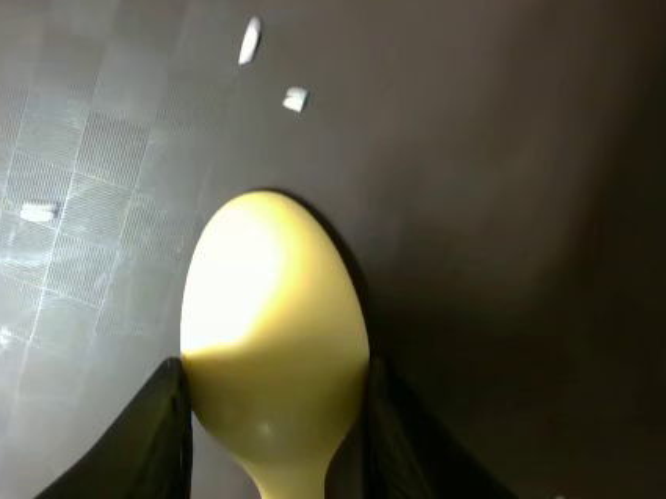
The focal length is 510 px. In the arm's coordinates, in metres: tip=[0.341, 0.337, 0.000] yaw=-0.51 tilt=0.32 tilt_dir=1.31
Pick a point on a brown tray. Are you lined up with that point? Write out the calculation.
Brown tray: at (3, 170)
Where the gripper would land: (261, 401)
Gap right in the image: about -0.051 m
Gap up in the image: about 0.042 m
Image right, in the arm's axes = (cos(yaw), sin(yaw)) = (cos(-0.51), sin(-0.51)) = (0.873, -0.488)
Image up, in the arm's axes = (-sin(yaw), cos(yaw)) = (0.488, 0.873)
Move = gap right * image right + gap up * image up = -0.051 * (0.873, -0.488) + 0.042 * (0.488, 0.873) = (-0.024, 0.062) m
Target = tip + move = (0.341, 0.337) + (-0.024, 0.062) = (0.317, 0.399) m
Length of the move = sqrt((-0.024)^2 + 0.062^2) = 0.066 m
Lined up (within 0.02 m)? 0.066 >= 0.02, so no
